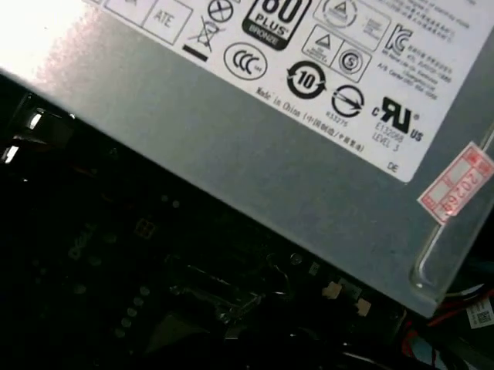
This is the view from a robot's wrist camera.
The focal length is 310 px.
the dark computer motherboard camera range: 8 in
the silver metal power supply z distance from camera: 2 in
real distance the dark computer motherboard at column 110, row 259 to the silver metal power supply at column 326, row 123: 7 in
